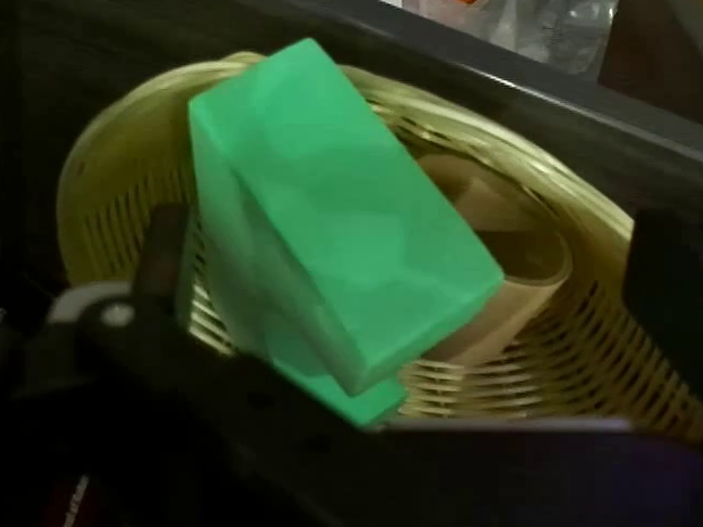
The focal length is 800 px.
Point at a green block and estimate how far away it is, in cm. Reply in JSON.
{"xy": [354, 270], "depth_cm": 16.9}
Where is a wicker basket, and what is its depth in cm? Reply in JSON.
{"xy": [580, 368], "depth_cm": 31.0}
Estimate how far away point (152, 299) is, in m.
0.121
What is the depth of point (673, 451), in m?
0.092
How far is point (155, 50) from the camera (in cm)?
29.3
